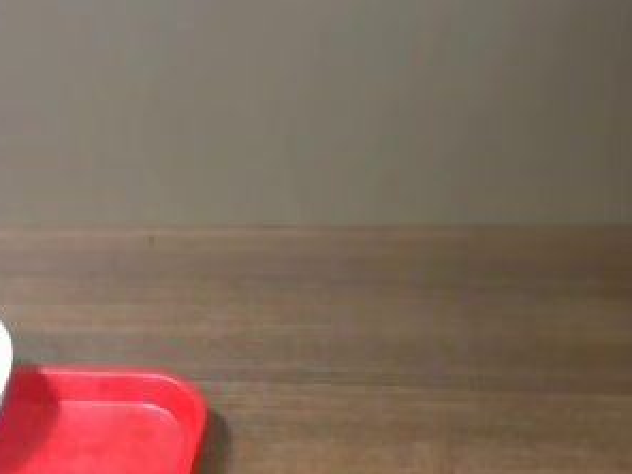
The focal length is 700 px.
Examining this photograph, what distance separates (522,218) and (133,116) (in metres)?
0.354

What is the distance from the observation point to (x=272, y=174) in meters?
0.613

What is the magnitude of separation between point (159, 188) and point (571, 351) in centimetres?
37.1

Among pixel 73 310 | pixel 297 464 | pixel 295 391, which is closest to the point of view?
pixel 297 464

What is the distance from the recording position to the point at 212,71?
22.66 inches

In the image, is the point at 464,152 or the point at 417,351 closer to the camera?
the point at 417,351

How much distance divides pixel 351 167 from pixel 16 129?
29.2 centimetres

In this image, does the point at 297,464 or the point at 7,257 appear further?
the point at 7,257

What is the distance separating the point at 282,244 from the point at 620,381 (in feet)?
0.958

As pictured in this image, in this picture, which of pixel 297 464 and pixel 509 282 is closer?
pixel 297 464

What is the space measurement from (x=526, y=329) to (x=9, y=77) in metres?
0.460

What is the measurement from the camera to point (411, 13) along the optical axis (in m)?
0.552

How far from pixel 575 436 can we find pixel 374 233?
11.03 inches

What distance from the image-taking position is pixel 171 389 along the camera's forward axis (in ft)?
1.287

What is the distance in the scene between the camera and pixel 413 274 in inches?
21.51

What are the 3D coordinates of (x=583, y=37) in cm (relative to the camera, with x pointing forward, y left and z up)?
(55.6, -21.7, 16.1)

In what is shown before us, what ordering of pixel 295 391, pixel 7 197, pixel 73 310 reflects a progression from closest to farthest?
1. pixel 295 391
2. pixel 73 310
3. pixel 7 197

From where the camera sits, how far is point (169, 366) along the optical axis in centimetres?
43.9

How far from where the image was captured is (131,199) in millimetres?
627

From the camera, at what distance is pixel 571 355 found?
0.443 meters

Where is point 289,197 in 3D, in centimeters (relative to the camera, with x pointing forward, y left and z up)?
(62.2, 2.3, 3.5)

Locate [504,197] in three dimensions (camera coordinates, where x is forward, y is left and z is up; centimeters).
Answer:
(61.7, -16.9, 3.5)

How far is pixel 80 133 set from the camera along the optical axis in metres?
0.601
